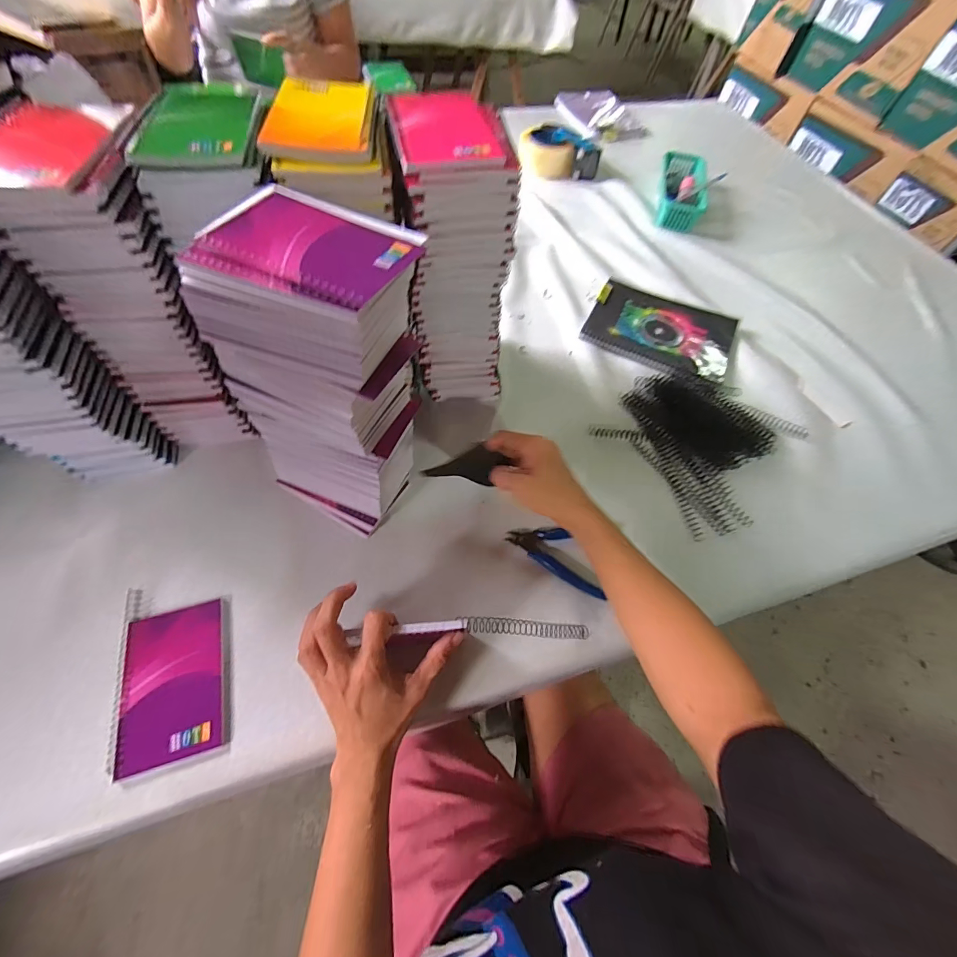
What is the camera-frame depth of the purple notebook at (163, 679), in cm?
37.1
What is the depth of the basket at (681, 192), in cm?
82.7
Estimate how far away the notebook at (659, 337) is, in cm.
63.5
